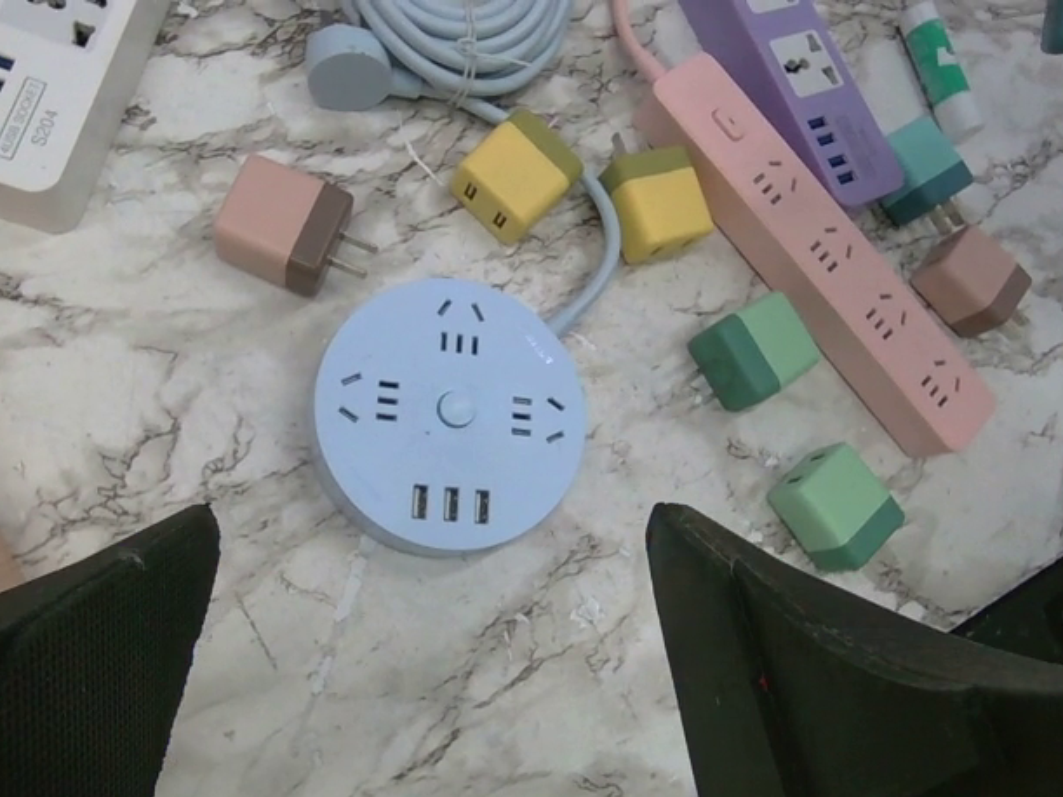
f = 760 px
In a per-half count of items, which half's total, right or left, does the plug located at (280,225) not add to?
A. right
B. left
A
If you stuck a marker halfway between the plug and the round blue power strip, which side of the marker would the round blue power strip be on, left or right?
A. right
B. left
A
